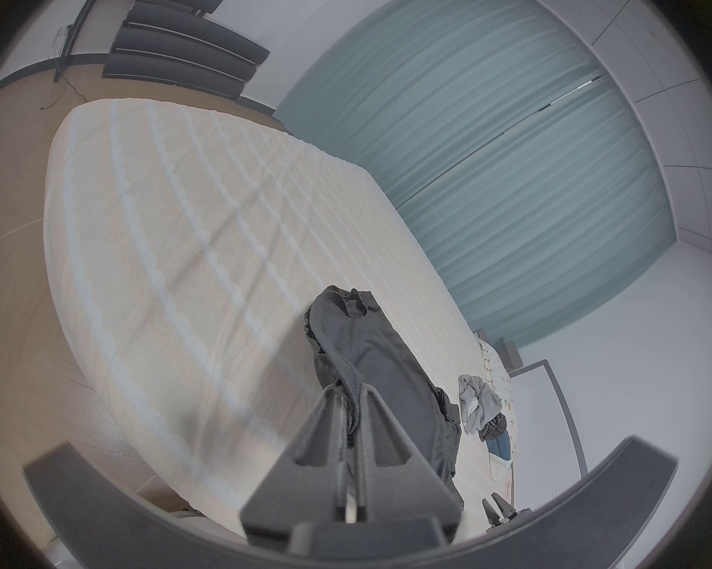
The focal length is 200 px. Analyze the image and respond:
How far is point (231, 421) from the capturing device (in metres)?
0.155

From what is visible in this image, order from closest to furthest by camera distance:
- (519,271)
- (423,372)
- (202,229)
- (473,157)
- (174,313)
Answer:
(174,313), (202,229), (423,372), (473,157), (519,271)

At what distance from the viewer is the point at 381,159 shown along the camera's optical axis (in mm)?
1460

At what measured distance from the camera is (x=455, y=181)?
1.327 metres

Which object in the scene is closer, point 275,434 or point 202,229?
point 275,434

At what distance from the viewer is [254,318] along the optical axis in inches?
9.15

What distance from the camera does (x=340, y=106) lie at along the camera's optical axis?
4.611 feet

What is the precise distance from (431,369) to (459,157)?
1.472m

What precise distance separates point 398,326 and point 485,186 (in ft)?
4.575

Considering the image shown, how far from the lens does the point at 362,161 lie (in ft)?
4.987

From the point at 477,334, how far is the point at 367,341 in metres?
1.774

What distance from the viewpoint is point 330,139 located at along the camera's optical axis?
1.542 metres

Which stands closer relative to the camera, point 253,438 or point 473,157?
point 253,438

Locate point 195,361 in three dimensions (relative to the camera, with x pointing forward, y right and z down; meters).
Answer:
(0.158, -0.156, 0.076)

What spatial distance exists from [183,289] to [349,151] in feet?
5.790

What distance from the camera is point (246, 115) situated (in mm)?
1318

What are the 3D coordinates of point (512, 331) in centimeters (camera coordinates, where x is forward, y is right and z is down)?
(159.0, 145.2, 44.0)

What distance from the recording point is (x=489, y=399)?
598 millimetres

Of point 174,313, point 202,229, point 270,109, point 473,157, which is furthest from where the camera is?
point 270,109

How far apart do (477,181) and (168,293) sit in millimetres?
1729

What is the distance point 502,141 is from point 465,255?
0.915 meters

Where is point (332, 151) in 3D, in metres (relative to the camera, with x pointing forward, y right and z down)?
(1.583, -0.198, -1.164)

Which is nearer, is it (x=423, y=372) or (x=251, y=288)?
(x=251, y=288)
